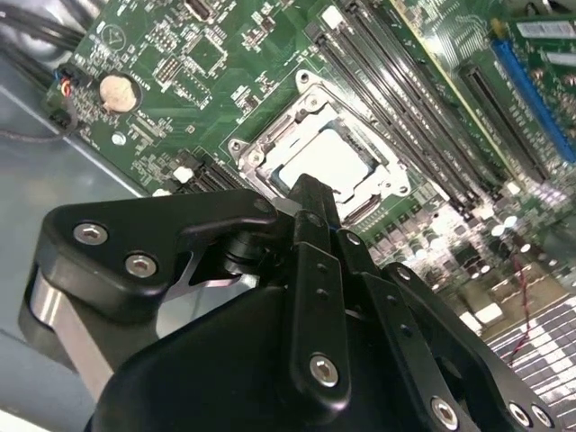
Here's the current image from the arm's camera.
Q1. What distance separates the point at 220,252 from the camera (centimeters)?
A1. 10.9 cm.

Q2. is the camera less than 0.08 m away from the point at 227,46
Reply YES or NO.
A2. NO.

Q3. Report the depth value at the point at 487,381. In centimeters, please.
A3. 8.4 cm.

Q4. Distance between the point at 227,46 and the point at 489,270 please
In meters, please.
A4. 0.236 m.

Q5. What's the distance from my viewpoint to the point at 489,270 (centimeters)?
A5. 26.1 cm.

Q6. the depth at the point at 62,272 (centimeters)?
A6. 6.8 cm.

